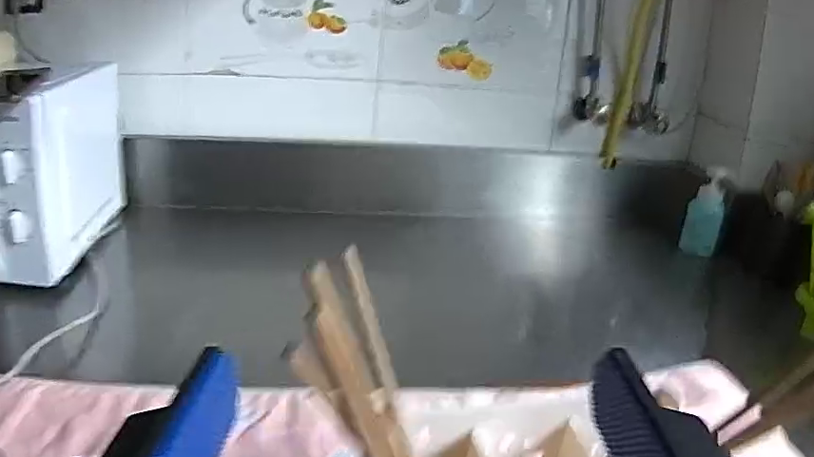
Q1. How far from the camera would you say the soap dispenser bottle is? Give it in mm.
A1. 973

